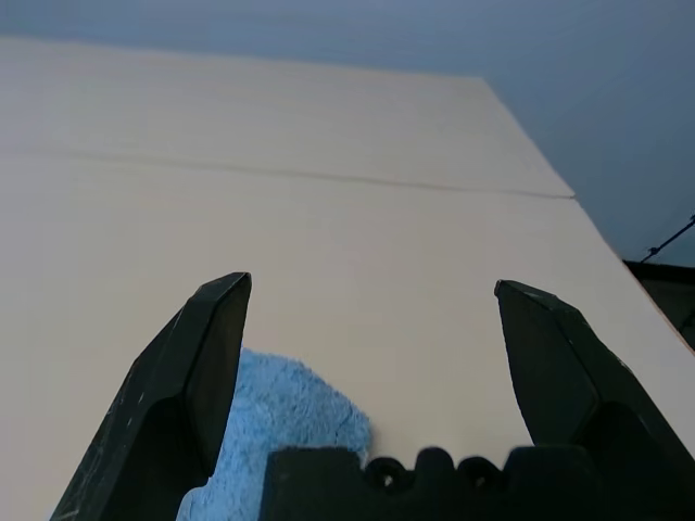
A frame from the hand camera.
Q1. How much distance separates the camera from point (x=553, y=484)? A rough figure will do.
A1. Estimated at 6 cm.

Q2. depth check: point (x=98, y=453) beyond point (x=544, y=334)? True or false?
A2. false

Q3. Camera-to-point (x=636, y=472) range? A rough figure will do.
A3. 7 cm.

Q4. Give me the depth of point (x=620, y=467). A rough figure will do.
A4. 7 cm, roughly.

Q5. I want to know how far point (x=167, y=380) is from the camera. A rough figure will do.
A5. About 7 cm.

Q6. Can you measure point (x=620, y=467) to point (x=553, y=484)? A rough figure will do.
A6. Somewhere around 2 cm.

